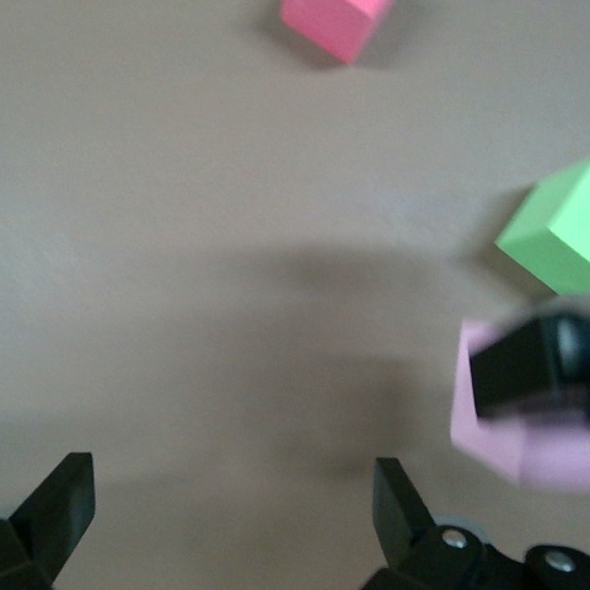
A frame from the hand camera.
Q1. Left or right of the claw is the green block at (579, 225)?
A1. The green block at (579, 225)? right.

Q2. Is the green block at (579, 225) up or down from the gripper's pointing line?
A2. For pointing at the green block at (579, 225), the required vertical shift in the gripper frame is up.

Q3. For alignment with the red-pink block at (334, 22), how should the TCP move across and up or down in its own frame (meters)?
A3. Shift 0.057 meters to the right and 0.232 meters up.

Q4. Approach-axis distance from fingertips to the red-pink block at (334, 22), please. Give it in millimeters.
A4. Close to 171 millimeters.

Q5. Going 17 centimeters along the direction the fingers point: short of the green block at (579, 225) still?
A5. no

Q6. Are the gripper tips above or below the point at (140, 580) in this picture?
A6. The gripper tips appear above the point at (140, 580) in the picture.

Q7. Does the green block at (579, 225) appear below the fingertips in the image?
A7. No.

